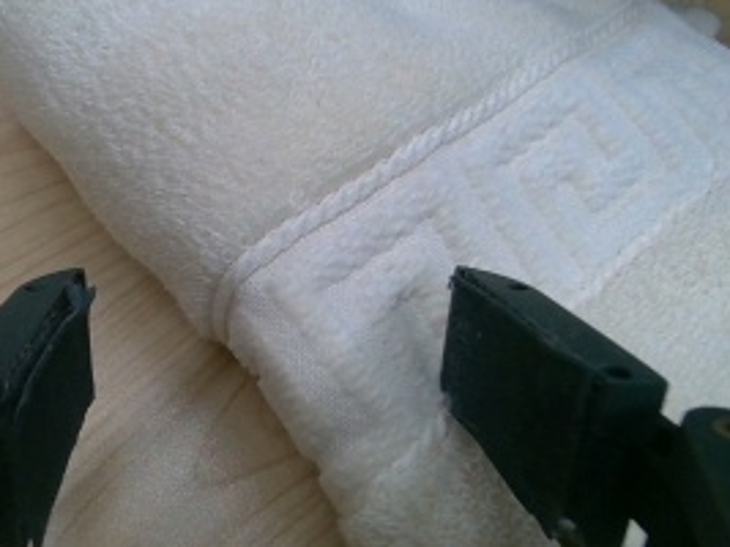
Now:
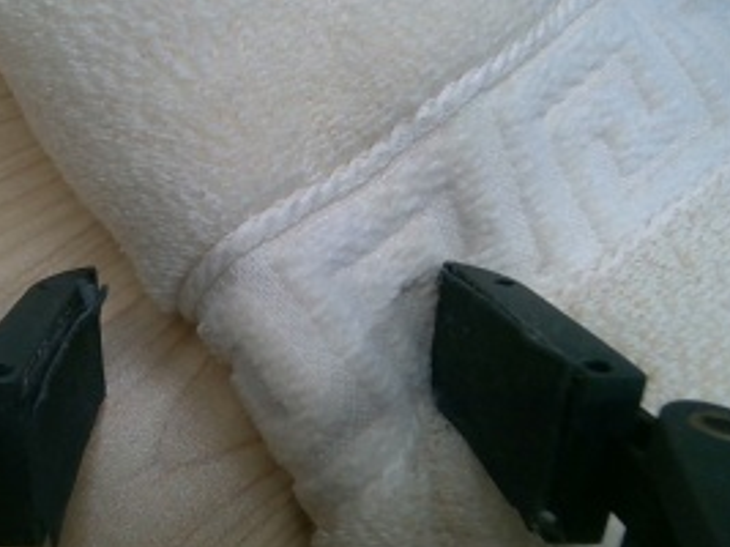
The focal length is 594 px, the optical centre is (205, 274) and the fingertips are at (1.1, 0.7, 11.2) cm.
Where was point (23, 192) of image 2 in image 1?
[77, 261]
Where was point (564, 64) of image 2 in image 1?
[521, 123]
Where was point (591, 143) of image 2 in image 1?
[558, 185]
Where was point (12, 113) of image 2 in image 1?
[66, 195]
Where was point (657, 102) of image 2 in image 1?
[614, 152]
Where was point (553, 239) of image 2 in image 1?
[535, 263]
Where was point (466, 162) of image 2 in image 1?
[442, 195]
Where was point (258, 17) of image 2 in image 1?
[247, 88]
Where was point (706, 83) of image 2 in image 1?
[656, 135]
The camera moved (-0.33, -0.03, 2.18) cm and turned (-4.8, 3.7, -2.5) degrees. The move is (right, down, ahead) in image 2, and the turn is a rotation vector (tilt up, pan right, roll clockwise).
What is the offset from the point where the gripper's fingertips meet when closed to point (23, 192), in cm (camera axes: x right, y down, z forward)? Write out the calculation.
In image 1: (77, 261)
Lens distortion: small
Corrected for the turn = (77, 261) rotated by (4.8, -3.7, 2.5) degrees = (37, 204)
Shift in x = 37 - 23 = 14 px
Pixels from centre = 37 - 205 = -168 px
Depth = (focal length * move right - pixels from centre * move ahead) / shift = (594 * (-0.33) - (-168) * 2.18) / 14 = (-196.02 - (-366.24)) / 14 = 170.22 / 14 = 12.2 cm
Right of the camera = (x - centre x) * depth / focal length = (23 - 205) * 12.2 / 594 = -3.7 cm
Down from the camera = (y - centre y) * depth / focal length = (192 - 274) * 12.2 / 594 = -1.7 cm
From the fingertips = (right, down, depth) - fingertips = (-3.7, -1.7, 12.2) - (1.1, 0.7, 11.2) = (-4.8, -2.4, 1.0) cm
Between the fingers? no
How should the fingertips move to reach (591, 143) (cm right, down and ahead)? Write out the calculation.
In image 1: (558, 185)
Lens distortion: small
Corrected for the turn = (558, 185) rotated by (4.8, -3.7, 2.5) degrees = (517, 152)
Shift in x = 517 - 591 = -74 px
Pixels from centre = 517 - 205 = 312 px
Depth = (focal length * move right - pixels from centre * move ahead) / shift = (594 * (-0.33) - 312 * 2.18) / (-74) = (-196.02 - 680.16) / (-74) = -876.18 / (-74) = 11.8 cm
Right of the camera = (x - centre x) * depth / focal length = (591 - 205) * 11.8 / 594 = 7.7 cm
Down from the camera = (y - centre y) * depth / focal length = (143 - 274) * 11.8 / 594 = -2.6 cm
From the fingertips = (right, down, depth) - fingertips = (7.7, -2.6, 11.8) - (1.1, 0.7, 11.2) = (6.6, -3.3, 0.6) cm
Between the fingers? no
